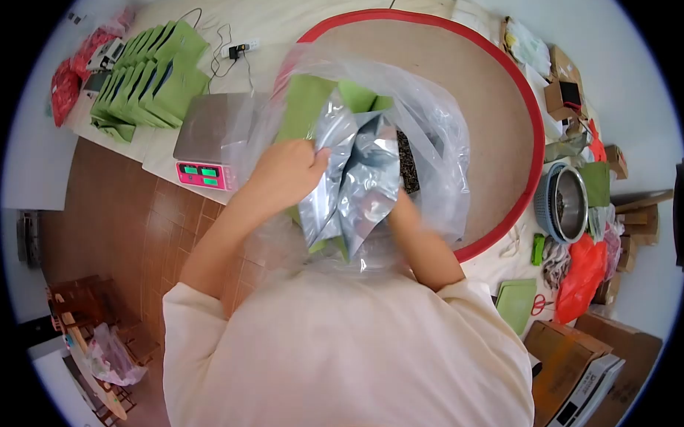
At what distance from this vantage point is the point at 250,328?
0.207 metres

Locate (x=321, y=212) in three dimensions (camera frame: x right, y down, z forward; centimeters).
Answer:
(-2.7, -0.1, 29.2)

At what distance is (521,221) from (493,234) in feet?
0.717

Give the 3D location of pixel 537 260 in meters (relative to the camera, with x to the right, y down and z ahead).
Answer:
(0.763, 0.181, 0.629)

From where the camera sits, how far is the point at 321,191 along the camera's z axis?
0.293 m

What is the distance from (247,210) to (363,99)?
0.559ft

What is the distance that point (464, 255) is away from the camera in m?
0.582

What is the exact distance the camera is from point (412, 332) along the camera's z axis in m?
0.198

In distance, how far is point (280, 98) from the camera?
1.197 feet

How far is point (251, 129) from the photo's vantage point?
363mm

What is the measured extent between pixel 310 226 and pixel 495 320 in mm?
256

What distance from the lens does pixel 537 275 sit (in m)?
0.637

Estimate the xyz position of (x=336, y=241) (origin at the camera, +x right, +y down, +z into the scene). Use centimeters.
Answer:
(-0.7, 3.5, 28.8)

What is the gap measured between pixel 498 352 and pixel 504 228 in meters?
0.537

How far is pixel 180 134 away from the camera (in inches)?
21.65

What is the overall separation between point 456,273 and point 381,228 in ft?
0.487

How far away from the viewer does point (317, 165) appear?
255mm
